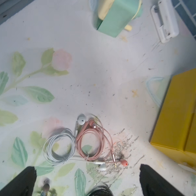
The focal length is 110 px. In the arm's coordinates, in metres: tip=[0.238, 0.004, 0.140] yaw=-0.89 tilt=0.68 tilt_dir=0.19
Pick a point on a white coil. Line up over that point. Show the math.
White coil: at (59, 147)
Spot straight below the gripper: (63, 140)
Gap right in the image: about -0.008 m
Gap up in the image: about -0.012 m
Image right, in the arm's axes = (cos(yaw), sin(yaw)) = (cos(-0.89), sin(-0.89)) = (0.629, -0.777)
Image up, in the arm's axes = (-sin(yaw), cos(yaw)) = (0.777, 0.629)
Move = gap right * image right + gap up * image up = -0.008 * (0.629, -0.777) + (-0.012) * (0.777, 0.629) = (-0.014, -0.001) m
Goal = tip + move = (0.238, 0.004) + (-0.014, -0.001) = (0.224, 0.003) m
Length of the move = sqrt((-0.014)^2 + (-0.001)^2) = 0.014 m
Lined up before the move (within 0.02 m)? 0.014 < 0.02, so yes
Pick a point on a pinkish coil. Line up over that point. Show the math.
Pinkish coil: at (91, 144)
Spot straight below the gripper: (63, 140)
Gap right in the image: about 0.059 m
Gap up in the image: about -0.012 m
Image right, in the arm's axes = (cos(yaw), sin(yaw)) = (cos(-0.89), sin(-0.89)) = (0.629, -0.777)
Image up, in the arm's axes = (-sin(yaw), cos(yaw)) = (0.777, 0.629)
Move = gap right * image right + gap up * image up = 0.059 * (0.629, -0.777) + (-0.012) * (0.777, 0.629) = (0.028, -0.053) m
Goal = tip + move = (0.238, 0.004) + (0.028, -0.053) = (0.266, -0.049) m
Length of the move = sqrt(0.028^2 + (-0.053)^2) = 0.060 m
Lined up before the move (within 0.02 m)? 0.060 >= 0.02, so no
